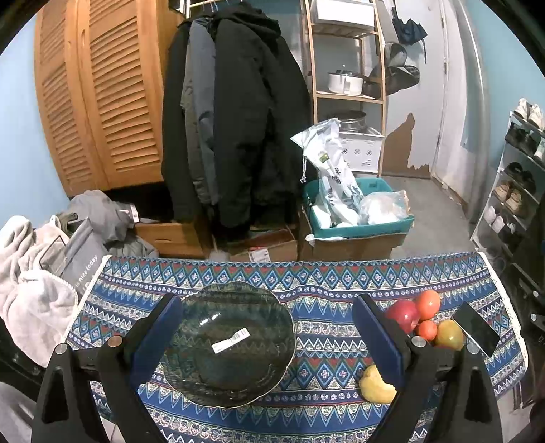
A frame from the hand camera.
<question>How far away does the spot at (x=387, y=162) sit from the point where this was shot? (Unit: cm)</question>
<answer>164.3 centimetres</answer>
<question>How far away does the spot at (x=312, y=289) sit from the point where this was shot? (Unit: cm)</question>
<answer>40.6 centimetres</answer>
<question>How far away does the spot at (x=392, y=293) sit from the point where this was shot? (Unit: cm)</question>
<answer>41.2 centimetres</answer>
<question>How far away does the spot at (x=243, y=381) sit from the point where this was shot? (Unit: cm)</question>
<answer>29.3 centimetres</answer>
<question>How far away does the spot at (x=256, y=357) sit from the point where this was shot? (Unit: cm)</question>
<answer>32.9 centimetres</answer>
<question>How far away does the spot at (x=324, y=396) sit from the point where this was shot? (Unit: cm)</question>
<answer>25.0 centimetres</answer>
